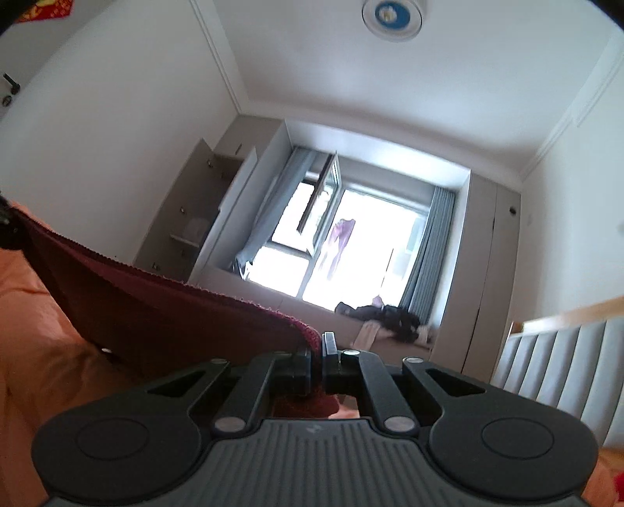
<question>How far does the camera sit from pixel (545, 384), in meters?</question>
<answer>0.830</answer>
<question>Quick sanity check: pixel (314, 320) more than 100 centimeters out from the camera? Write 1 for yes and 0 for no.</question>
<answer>1</answer>
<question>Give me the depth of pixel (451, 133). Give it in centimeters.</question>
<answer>216.3</answer>
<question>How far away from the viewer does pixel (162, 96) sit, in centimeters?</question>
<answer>166.3</answer>
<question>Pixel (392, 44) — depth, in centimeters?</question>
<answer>155.0</answer>
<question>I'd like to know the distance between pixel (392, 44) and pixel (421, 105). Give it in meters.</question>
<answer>0.618</answer>
